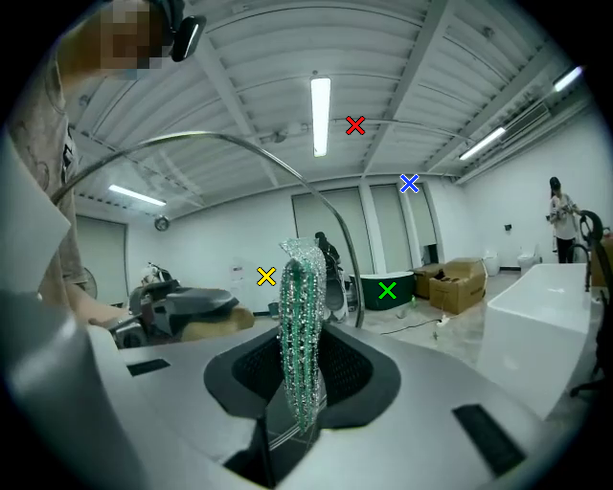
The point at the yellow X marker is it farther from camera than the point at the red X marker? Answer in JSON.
{"estimate": true}
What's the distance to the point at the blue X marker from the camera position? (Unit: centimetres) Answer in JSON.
{"estimate_cm": 311}
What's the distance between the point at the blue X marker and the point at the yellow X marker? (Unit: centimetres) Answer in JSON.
{"estimate_cm": 428}
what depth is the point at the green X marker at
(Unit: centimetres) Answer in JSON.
{"estimate_cm": 233}
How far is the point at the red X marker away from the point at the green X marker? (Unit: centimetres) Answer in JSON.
{"estimate_cm": 281}
